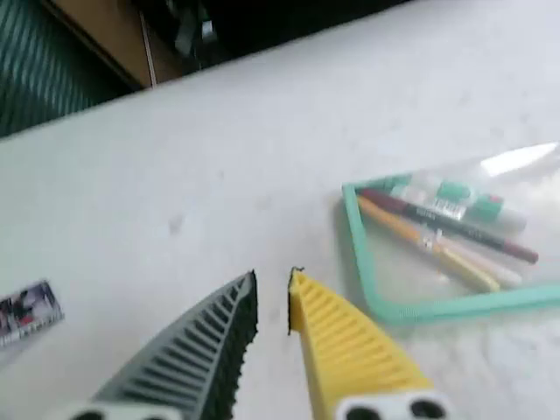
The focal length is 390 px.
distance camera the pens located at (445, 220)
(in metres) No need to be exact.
0.34 metres.
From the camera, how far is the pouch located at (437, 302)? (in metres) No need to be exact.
0.30 metres.
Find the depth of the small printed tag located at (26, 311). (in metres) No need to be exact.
0.38 metres.
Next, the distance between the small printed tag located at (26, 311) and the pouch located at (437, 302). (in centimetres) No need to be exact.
37 centimetres.
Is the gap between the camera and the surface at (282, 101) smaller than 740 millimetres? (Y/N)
Y.
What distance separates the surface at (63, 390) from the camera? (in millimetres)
341 millimetres.
